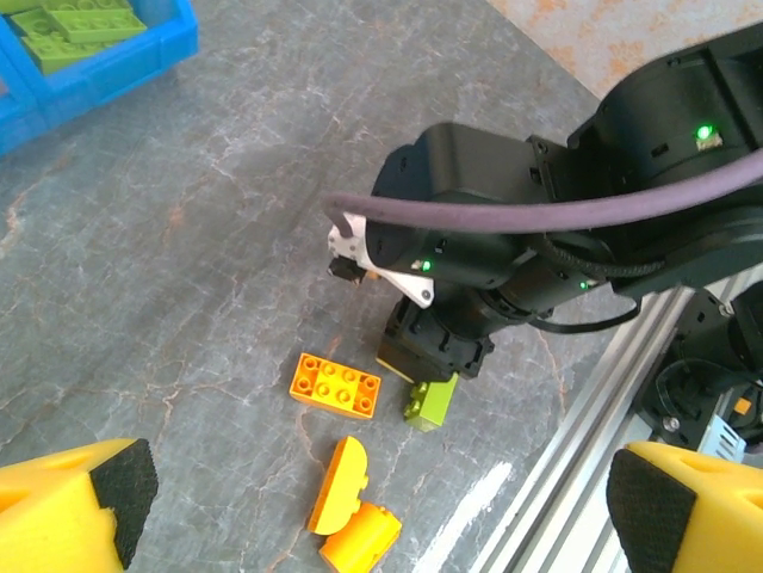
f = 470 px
Q: Please work out how wide the orange studded brick is. Measure in millimeters.
A: Approximately 34 millimetres.
Q: Looking at this photo, is the orange studded brick or the orange block farther from where the picture was taken?
A: The orange studded brick.
Q: Could you tell me how long the orange studded brick is in the real world? Measure in millimeters.
A: Approximately 64 millimetres.
Q: Find the real distance, not the image one, between the orange block at pixel (361, 538) and the orange studded brick at pixel (335, 387). Measure in millimeters.
A: Approximately 102 millimetres.
